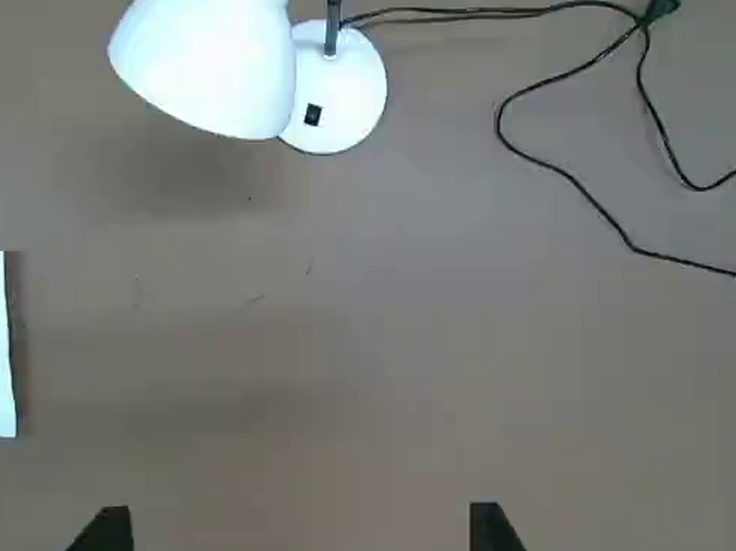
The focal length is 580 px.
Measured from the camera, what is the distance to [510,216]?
25.69 inches

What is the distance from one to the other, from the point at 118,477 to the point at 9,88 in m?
0.449

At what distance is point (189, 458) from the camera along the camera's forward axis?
0.639 m

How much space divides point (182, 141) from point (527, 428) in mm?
504

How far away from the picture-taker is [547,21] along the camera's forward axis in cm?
64.6

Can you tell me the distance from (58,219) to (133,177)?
0.313ft

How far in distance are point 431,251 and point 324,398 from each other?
205mm

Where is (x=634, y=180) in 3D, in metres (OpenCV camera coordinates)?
(0.295, -0.105, 0.660)

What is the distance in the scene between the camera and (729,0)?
656 millimetres

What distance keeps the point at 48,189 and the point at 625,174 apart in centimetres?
63.8

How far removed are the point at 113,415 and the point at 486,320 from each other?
43.7 centimetres

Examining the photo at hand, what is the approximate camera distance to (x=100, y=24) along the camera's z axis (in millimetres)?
617

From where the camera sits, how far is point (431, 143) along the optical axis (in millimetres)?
644

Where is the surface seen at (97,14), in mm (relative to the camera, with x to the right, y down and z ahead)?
(-291, -281, 617)

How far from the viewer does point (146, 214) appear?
62.7cm

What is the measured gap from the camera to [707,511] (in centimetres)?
68.1

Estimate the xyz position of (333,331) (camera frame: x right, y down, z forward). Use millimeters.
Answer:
(-39, 64, 645)

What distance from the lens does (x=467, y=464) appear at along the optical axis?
660mm
